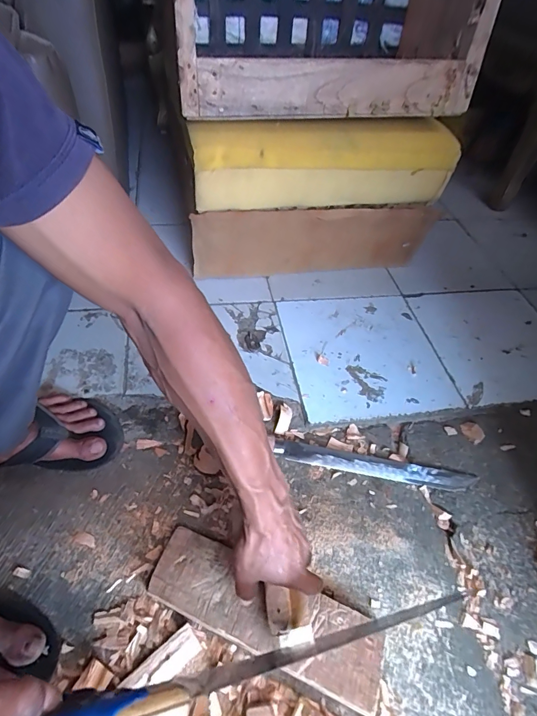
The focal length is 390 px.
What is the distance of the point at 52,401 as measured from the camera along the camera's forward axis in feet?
1.930

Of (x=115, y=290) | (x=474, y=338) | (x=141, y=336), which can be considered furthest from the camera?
(x=474, y=338)

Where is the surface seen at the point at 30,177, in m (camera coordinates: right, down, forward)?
(-0.129, -0.098, 0.200)

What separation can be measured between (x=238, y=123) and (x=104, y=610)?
2.314 ft

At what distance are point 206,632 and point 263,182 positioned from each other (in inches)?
26.14

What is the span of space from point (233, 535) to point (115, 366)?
33.9 cm

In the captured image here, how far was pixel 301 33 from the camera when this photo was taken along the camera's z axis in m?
0.691

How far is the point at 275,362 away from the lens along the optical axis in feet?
2.365

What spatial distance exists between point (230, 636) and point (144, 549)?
0.487ft

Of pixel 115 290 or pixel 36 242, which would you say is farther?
pixel 115 290

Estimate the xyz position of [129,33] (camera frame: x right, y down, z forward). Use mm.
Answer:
(-509, -1192, 1339)

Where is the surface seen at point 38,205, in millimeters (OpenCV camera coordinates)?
(-131, -87, 211)

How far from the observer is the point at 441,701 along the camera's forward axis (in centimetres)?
46.1

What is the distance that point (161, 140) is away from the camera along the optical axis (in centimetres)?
118.6

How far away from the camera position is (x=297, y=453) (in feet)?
2.031

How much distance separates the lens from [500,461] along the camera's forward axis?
26.13 inches

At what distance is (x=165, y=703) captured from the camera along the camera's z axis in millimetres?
282

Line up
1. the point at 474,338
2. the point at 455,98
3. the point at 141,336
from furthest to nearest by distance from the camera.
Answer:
the point at 474,338 > the point at 455,98 > the point at 141,336

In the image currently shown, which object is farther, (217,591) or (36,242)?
(217,591)

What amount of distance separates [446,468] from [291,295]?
16.71 inches

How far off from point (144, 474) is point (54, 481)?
0.407 ft

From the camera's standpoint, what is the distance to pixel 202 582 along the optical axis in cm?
47.9

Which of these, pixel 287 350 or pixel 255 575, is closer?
pixel 255 575
